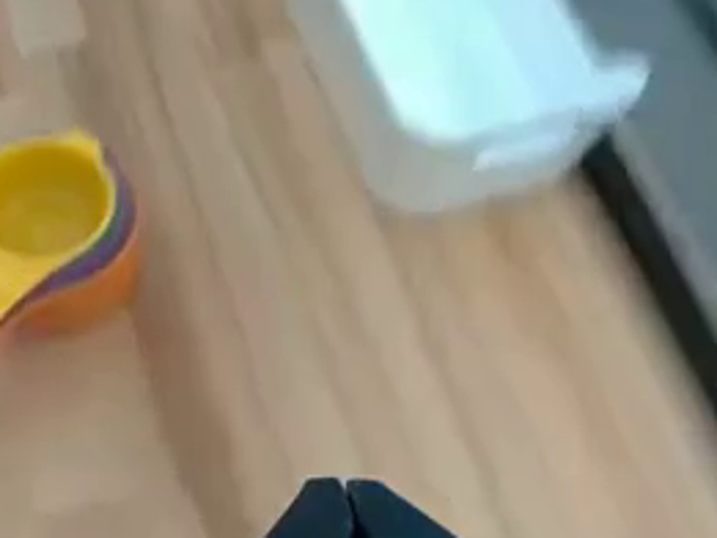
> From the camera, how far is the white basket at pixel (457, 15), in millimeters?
about 583 millimeters
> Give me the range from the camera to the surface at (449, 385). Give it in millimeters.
about 462 millimeters
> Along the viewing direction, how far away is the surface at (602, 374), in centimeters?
about 48 centimeters
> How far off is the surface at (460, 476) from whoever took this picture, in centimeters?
about 44 centimeters
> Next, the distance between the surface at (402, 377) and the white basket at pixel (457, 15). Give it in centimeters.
about 25 centimeters
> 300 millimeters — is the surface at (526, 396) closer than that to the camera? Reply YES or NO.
NO
